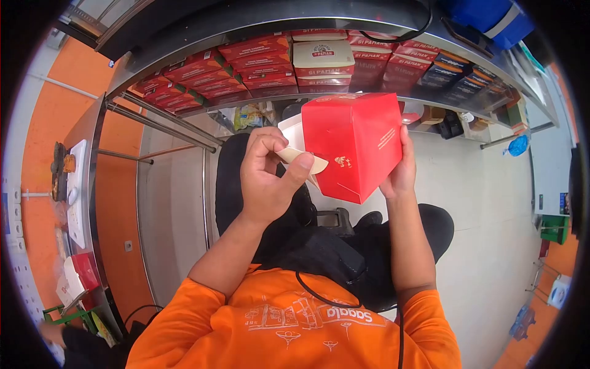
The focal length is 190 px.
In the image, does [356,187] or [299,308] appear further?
[299,308]

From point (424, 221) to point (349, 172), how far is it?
0.39m

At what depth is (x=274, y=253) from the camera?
39.4cm

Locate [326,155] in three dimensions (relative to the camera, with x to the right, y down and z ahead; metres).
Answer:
(0.035, -0.039, 0.205)

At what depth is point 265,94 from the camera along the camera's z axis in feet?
2.07

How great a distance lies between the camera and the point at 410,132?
930mm

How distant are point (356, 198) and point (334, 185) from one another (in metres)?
0.03

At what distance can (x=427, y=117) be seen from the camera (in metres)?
0.81

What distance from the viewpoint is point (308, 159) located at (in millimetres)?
207

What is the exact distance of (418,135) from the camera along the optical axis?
3.085 feet

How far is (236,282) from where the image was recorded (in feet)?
1.07

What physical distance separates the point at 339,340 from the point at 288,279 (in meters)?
0.15

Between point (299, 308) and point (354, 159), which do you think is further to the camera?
point (299, 308)

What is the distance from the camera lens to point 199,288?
265 mm

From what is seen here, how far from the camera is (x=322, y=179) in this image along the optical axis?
0.23 metres

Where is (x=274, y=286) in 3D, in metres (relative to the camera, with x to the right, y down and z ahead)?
(-0.037, 0.170, 0.307)

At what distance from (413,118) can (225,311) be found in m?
1.04

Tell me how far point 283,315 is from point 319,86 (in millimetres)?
652

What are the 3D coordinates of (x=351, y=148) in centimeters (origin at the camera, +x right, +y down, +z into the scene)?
(5.6, -4.2, 17.8)

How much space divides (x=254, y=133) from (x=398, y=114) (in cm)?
23.1
